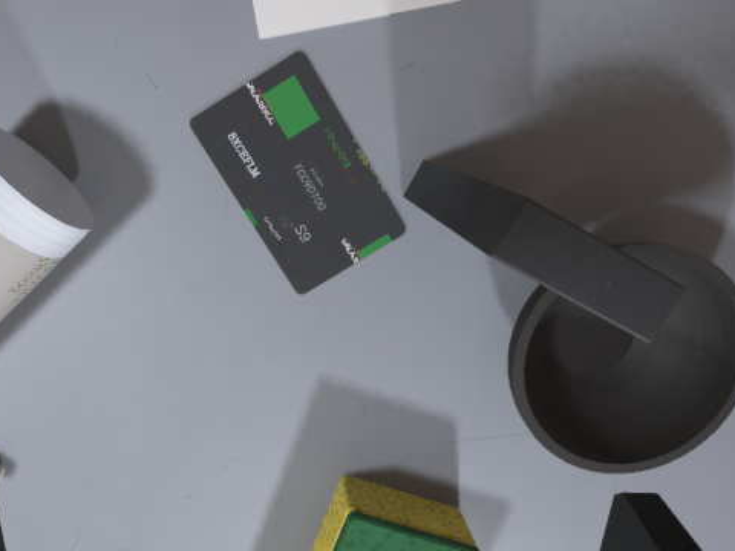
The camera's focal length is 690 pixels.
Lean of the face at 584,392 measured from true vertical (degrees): 54
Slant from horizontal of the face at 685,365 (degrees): 50
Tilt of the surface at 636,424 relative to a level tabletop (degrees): 56
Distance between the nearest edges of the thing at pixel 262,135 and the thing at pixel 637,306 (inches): 0.2
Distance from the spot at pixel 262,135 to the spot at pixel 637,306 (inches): 6.1
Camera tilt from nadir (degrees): 16
